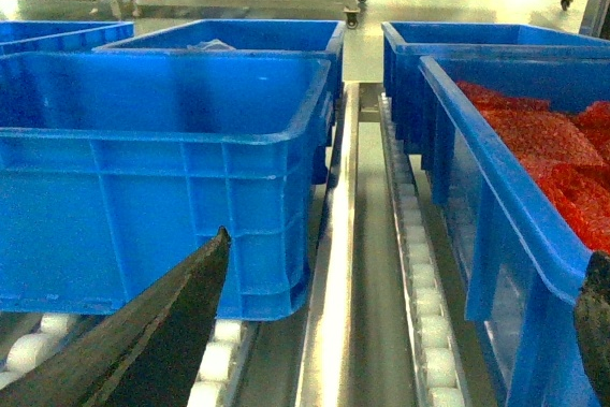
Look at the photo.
How long is a straight line from the fingertips to the blue crate @ 134,154?
Approx. 24.5 cm
